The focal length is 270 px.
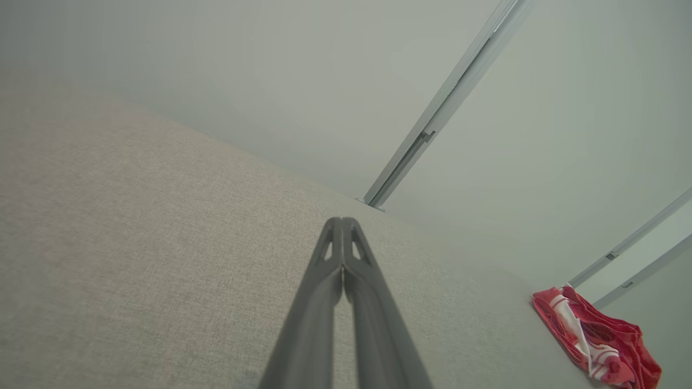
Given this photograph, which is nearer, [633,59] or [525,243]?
[633,59]

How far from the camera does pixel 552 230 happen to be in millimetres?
903

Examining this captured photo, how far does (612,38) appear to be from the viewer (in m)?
0.61

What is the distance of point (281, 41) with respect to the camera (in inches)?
21.27

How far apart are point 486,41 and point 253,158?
0.58 metres

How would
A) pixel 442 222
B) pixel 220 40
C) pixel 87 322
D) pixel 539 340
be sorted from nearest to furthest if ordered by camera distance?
1. pixel 87 322
2. pixel 539 340
3. pixel 220 40
4. pixel 442 222

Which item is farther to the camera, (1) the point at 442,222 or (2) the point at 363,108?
(1) the point at 442,222

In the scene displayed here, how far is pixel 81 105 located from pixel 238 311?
0.30m

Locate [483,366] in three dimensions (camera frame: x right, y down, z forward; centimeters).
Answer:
(14.1, 18.1, 26.6)

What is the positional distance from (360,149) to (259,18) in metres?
0.36

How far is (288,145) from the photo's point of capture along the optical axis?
65.9 cm

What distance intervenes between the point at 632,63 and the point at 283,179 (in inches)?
36.19

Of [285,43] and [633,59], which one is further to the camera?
[633,59]

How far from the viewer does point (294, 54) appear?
556mm

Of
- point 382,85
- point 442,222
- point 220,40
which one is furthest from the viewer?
point 442,222

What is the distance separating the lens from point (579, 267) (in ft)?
3.32

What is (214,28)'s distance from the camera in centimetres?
51.2

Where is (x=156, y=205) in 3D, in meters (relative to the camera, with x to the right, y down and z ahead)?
(-0.157, 0.014, 0.221)

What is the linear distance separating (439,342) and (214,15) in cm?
63.8

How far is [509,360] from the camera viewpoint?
11.61 inches

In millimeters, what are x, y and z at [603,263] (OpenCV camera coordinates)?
(1016, 294, 1008)

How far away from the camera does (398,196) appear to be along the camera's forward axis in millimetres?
792

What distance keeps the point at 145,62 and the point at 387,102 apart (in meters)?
0.52
